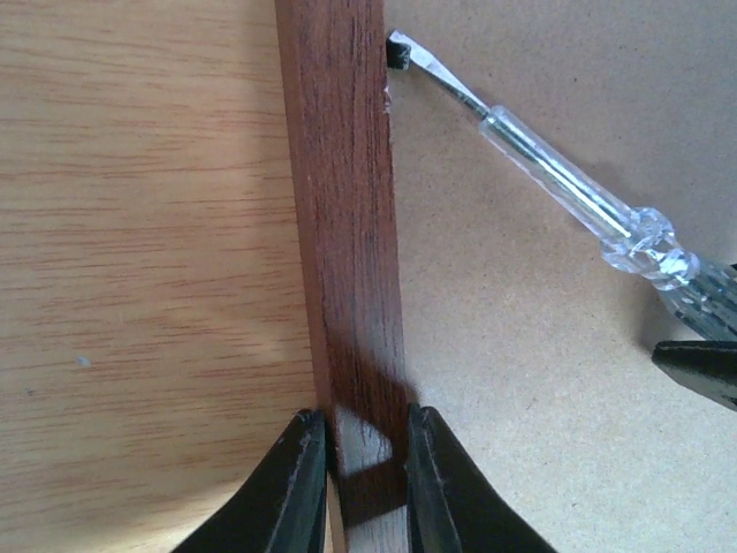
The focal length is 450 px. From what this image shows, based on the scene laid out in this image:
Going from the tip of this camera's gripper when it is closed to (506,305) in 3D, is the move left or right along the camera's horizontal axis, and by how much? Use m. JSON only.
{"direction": "right", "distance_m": 0.031}

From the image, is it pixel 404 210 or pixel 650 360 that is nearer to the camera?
pixel 404 210

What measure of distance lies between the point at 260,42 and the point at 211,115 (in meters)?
0.016

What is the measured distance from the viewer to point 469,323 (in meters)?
0.099

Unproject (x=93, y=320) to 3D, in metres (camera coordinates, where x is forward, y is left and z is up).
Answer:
(0.080, 0.049, -0.009)

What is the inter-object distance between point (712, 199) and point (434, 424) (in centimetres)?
9.6

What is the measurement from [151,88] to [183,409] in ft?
0.196

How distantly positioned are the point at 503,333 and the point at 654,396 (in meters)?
0.055

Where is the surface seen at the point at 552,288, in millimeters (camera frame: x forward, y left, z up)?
(105, -44, -4)

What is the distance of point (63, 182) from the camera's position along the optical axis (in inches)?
2.95

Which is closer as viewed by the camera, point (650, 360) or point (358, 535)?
point (358, 535)

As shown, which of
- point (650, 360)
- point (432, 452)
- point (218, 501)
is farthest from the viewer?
point (650, 360)

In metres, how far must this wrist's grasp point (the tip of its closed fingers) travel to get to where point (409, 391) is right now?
0.012

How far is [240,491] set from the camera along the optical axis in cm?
6.1

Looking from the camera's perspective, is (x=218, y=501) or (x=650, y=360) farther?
(x=650, y=360)

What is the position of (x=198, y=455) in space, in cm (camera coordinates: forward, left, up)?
(9.1, 3.4, -3.7)

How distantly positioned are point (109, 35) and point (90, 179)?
0.078 ft

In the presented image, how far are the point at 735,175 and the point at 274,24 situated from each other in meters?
0.121

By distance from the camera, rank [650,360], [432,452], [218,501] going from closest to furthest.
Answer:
1. [432,452]
2. [218,501]
3. [650,360]

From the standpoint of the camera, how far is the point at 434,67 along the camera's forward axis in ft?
0.293

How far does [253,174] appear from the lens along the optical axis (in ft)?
0.277

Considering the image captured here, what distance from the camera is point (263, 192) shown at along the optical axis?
0.086 metres

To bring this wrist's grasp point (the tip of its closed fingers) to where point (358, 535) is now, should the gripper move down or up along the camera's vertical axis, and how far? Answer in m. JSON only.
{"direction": "down", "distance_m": 0.019}

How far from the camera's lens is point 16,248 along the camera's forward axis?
0.245 feet

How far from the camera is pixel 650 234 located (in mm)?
109

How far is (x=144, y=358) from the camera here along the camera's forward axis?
0.276 feet

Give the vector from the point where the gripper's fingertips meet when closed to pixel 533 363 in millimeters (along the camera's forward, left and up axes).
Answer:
(11, -39, 12)
